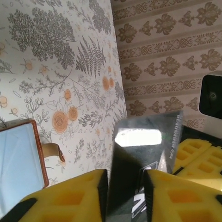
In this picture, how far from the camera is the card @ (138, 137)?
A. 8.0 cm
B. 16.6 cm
A
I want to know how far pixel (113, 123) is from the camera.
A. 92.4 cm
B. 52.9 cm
B
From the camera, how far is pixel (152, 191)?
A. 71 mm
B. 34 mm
A
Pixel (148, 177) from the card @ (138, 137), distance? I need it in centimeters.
1.9 cm
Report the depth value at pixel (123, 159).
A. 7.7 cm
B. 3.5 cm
A
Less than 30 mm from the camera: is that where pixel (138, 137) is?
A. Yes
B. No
B
